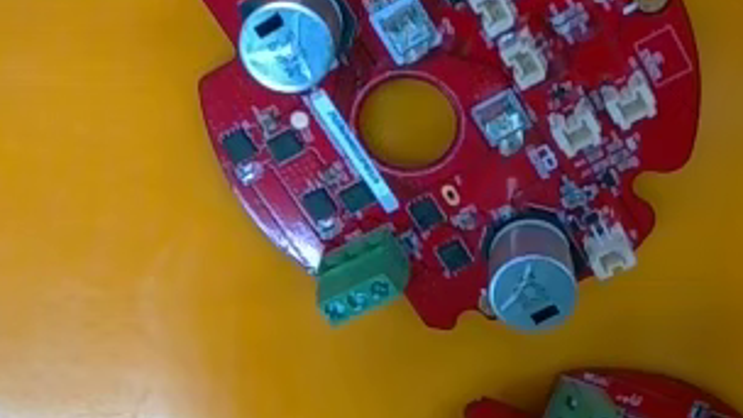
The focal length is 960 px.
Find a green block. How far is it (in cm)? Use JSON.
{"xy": [372, 270], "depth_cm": 17.9}
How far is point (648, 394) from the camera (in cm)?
20.8
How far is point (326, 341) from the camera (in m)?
0.201
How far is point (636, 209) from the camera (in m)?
0.184
